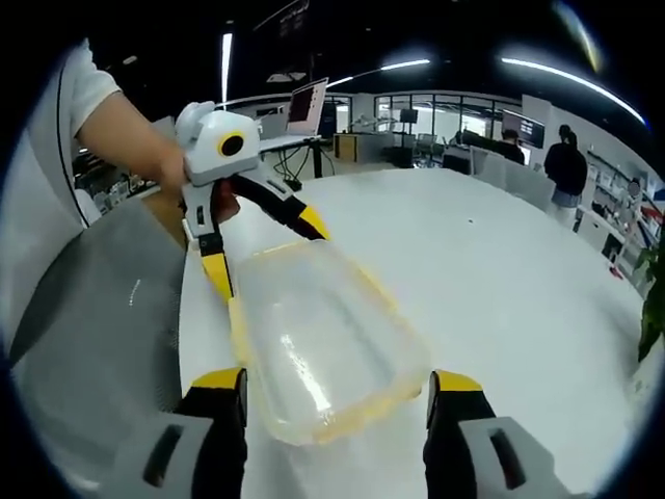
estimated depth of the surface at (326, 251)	9.0 in
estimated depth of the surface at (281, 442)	5.1 in
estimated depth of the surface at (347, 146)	182.4 in
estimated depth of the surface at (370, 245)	14.0 in
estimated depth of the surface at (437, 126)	174.4 in
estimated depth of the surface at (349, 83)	186.6 in
